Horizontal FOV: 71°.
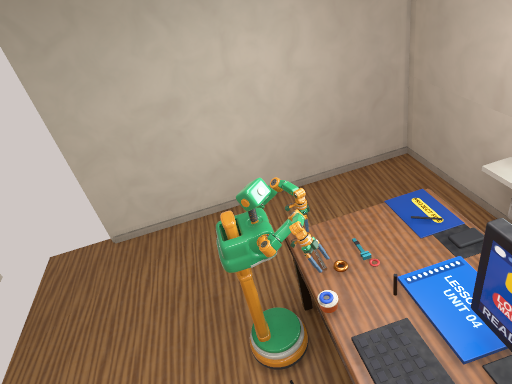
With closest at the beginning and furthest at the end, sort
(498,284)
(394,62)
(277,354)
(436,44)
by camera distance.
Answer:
(498,284), (277,354), (436,44), (394,62)

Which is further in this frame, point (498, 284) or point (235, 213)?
point (235, 213)

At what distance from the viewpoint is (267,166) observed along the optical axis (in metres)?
4.063

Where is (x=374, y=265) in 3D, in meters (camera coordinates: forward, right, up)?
(2.098, 0.690, -0.428)

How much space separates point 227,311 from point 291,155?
6.158 ft

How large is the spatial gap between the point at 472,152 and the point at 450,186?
51.8 centimetres

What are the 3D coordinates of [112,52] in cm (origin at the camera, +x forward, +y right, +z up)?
(312.7, -124.6, 121.1)

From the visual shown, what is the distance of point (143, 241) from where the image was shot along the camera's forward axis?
4.016 meters

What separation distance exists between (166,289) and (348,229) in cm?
184.2

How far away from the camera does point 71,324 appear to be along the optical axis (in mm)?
3228

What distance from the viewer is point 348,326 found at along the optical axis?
5.993ft

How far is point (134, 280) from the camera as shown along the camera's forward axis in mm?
3528

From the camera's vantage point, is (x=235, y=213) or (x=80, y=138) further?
(x=235, y=213)

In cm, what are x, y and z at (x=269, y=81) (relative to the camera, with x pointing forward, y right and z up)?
(357.1, 13.4, 109.6)

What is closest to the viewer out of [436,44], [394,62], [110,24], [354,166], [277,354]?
[277,354]

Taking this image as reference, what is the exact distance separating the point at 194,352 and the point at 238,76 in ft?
8.096

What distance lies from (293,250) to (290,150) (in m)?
1.876

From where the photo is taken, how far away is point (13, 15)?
2.838 m

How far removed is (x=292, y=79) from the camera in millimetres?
3614

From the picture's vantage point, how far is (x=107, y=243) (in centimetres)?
412.7

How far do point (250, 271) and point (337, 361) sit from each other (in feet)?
3.107

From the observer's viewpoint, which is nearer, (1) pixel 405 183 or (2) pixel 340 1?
(2) pixel 340 1

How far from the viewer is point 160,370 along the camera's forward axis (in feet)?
8.770
